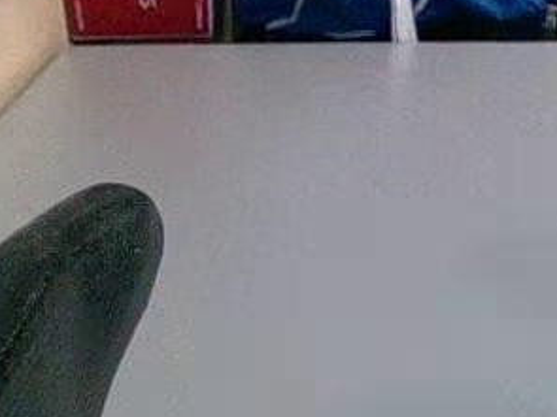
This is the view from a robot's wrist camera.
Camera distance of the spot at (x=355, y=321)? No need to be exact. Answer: About 35 cm.
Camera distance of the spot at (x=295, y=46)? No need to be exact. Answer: About 77 cm.
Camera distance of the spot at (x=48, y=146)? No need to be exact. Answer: About 55 cm.
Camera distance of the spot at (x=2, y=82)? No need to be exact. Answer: About 65 cm.
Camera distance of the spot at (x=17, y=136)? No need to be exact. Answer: About 57 cm.
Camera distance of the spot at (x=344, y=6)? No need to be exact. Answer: About 78 cm.
